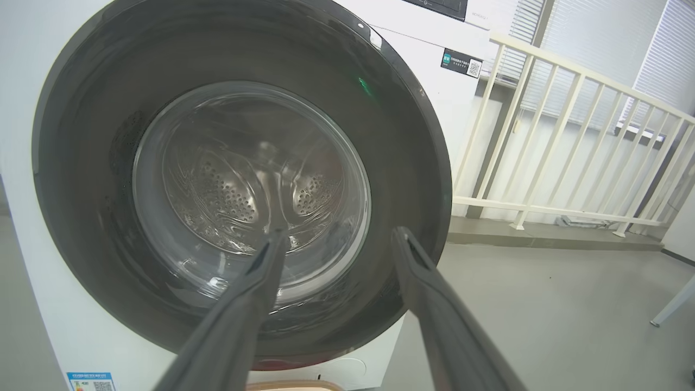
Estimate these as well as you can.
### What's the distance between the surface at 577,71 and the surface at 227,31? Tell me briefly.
Approximately 1.91m.

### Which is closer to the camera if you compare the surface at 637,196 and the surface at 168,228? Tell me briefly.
The surface at 168,228, I think.

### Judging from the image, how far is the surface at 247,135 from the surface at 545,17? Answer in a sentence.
The distance is about 1.80m.

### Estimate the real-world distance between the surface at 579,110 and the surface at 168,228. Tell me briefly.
Somewhere around 2.17m.

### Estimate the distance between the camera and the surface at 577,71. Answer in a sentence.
I'd estimate 1.42m.

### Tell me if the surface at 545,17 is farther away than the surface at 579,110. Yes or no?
No

